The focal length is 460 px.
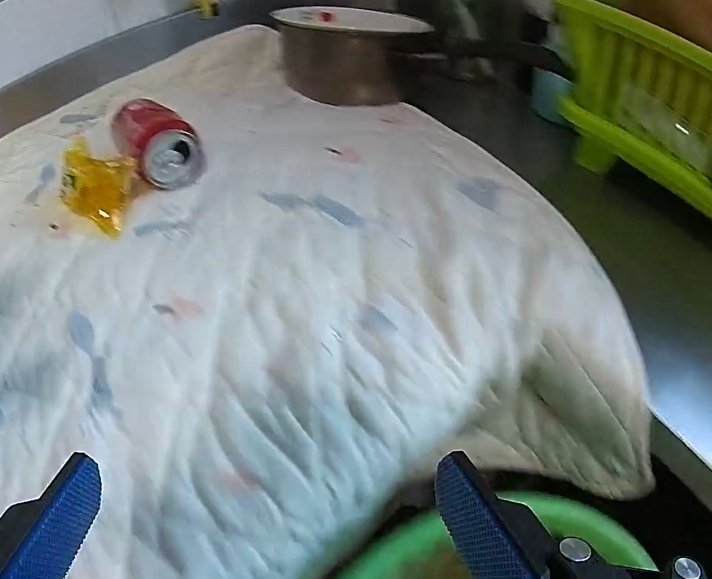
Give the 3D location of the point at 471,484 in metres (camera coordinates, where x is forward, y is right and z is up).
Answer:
(0.098, 0.029, -0.044)

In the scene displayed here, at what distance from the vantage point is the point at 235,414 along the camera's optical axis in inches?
8.98

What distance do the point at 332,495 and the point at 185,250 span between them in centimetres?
20.7

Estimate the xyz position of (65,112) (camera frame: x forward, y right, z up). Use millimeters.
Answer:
(437, -332, 224)

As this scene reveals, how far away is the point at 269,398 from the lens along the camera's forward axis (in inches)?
9.27

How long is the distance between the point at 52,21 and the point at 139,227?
1.075ft

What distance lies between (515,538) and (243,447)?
16.7cm

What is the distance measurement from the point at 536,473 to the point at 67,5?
0.72 m

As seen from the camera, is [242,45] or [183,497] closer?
[183,497]

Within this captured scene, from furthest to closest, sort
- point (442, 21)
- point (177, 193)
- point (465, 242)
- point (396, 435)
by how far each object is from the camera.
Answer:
point (442, 21)
point (177, 193)
point (465, 242)
point (396, 435)

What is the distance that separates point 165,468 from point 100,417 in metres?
0.06

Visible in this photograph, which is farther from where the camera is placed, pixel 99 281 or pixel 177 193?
pixel 177 193

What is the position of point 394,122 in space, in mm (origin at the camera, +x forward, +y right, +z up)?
(459, 46, 175)

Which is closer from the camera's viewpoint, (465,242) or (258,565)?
(258,565)

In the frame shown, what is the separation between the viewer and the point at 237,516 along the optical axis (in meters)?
0.19

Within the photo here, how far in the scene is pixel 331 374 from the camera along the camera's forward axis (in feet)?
0.81

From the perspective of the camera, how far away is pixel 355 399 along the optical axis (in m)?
0.24

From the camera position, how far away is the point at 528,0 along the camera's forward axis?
502mm

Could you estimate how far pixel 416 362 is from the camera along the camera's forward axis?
0.25m

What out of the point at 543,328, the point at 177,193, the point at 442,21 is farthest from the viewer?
the point at 442,21

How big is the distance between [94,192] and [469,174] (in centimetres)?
31.9

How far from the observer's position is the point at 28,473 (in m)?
0.19

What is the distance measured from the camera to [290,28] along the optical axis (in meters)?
0.45
